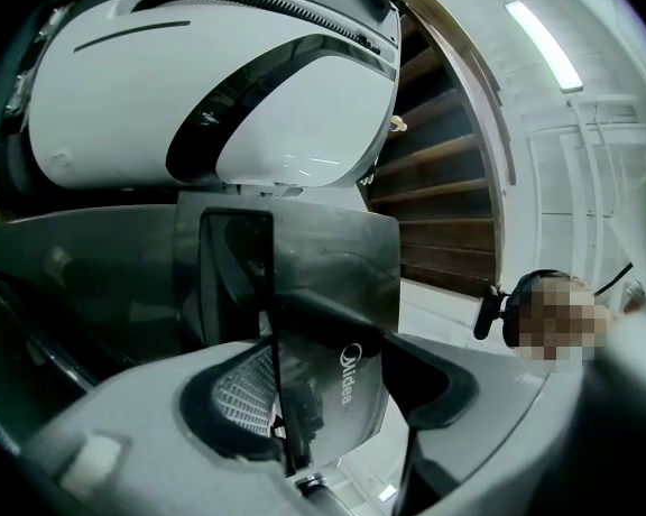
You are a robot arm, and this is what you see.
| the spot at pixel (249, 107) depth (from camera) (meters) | 0.207 |
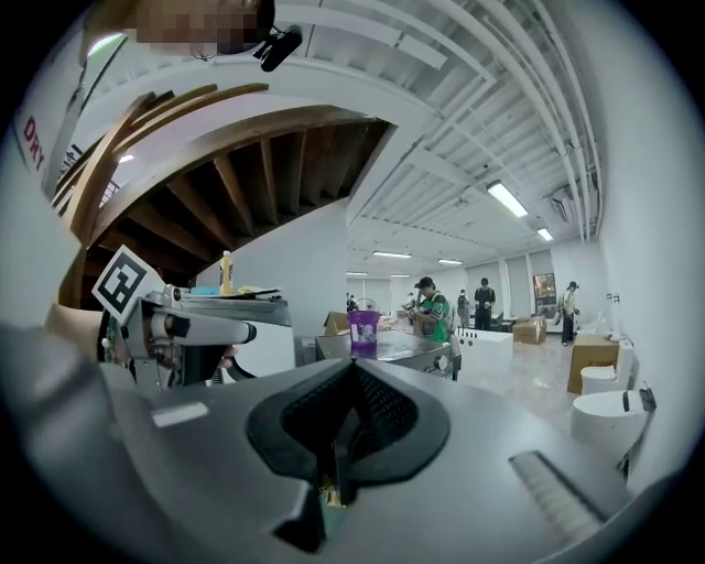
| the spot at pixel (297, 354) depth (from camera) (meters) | 1.746 |
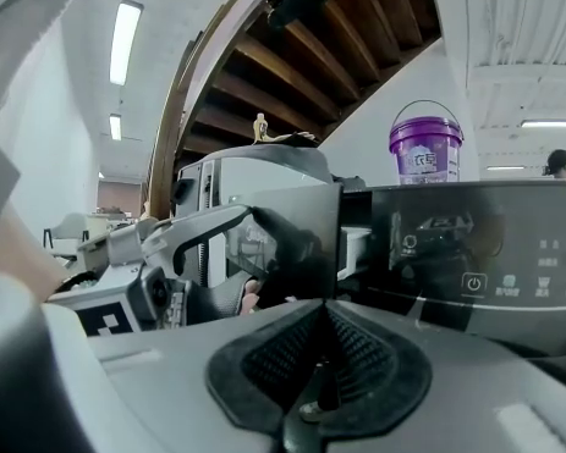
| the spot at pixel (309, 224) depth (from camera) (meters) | 0.138 |
